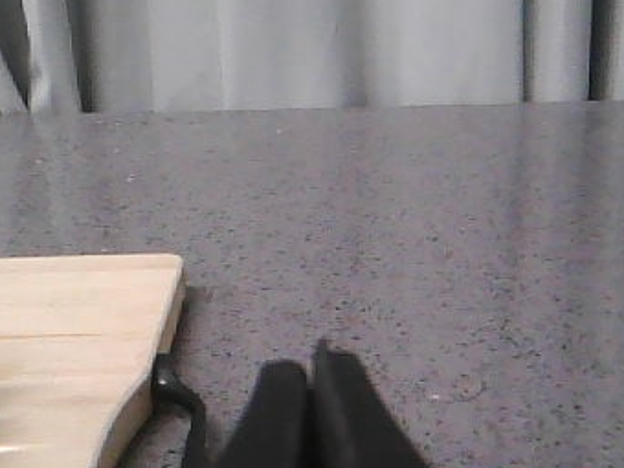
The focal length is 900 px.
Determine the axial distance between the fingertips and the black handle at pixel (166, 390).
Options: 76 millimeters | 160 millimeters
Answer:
160 millimeters
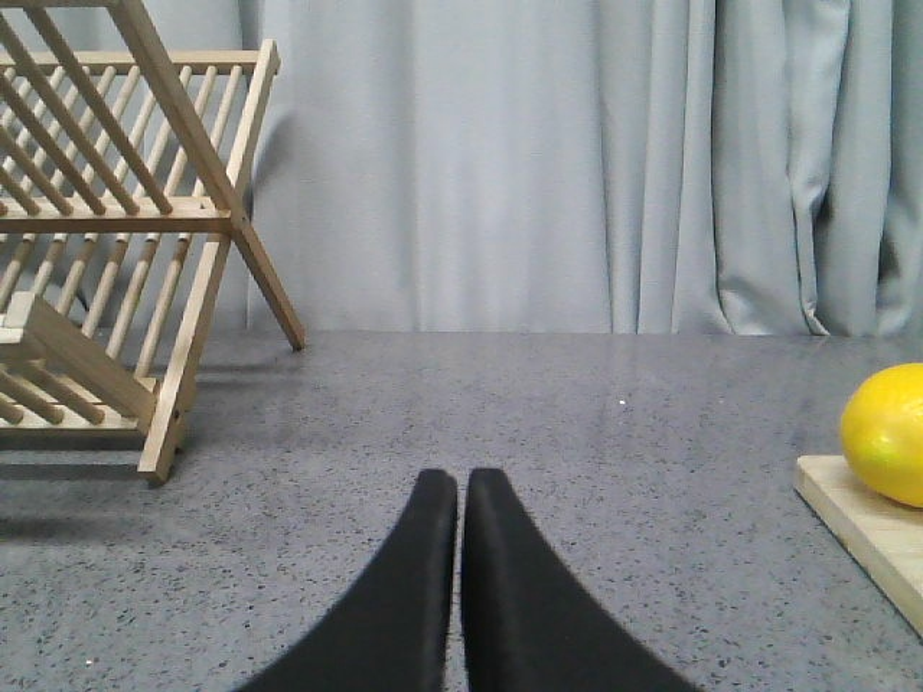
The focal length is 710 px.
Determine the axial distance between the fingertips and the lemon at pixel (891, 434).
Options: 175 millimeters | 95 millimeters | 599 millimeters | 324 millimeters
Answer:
175 millimeters
